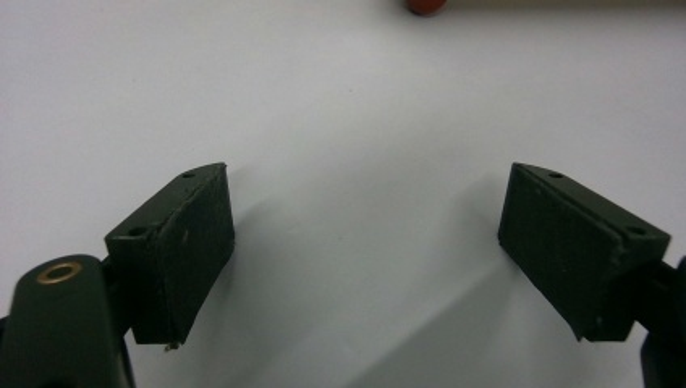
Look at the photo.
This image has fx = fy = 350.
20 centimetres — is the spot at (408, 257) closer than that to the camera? Yes
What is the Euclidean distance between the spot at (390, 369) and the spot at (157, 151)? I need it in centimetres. 9.6 centimetres
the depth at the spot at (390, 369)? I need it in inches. 3.5 inches
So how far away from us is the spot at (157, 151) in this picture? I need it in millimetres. 113 millimetres
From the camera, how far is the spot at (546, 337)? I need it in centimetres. 9.1 centimetres
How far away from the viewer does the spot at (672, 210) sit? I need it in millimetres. 106 millimetres
